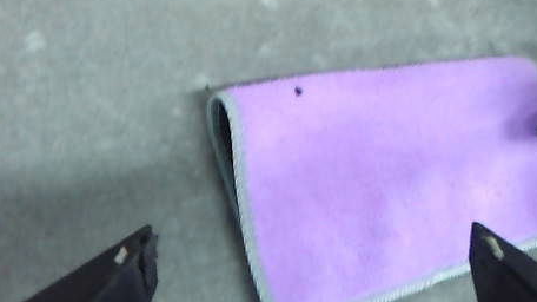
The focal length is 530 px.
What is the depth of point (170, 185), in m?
0.251
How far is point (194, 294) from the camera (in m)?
0.239
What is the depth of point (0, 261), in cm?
21.1
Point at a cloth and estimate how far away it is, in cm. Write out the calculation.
Pixel: (360, 174)
Endpoints: (347, 72), (432, 283)
Size in the image = √((432 - 347)² + (283 - 72)²) = 227 px
Real size ≈ 12.6 cm
Depth = focal length × real size / size in the image = 530 × 12.6 / 227 = 29.4 cm
